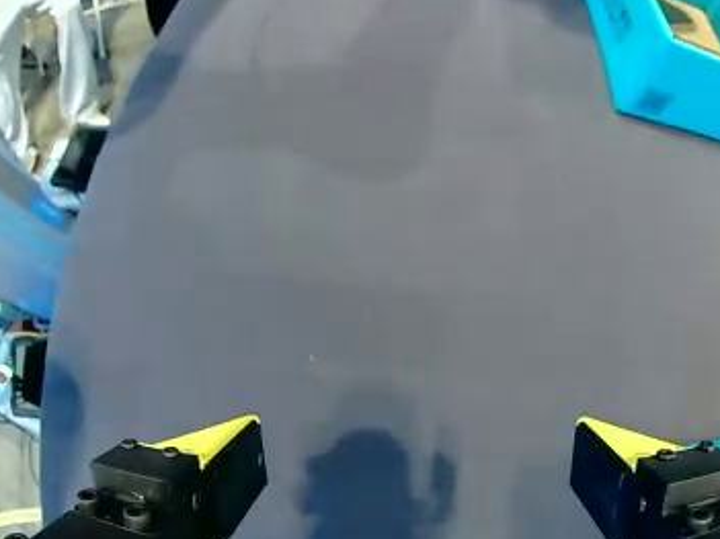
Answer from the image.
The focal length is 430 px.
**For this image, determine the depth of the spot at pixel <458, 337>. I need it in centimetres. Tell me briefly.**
Close to 37.9cm.

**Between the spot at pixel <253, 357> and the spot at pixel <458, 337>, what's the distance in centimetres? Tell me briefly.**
Just about 18.8cm.

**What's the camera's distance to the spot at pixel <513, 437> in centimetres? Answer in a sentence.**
I'd estimate 34.8cm.

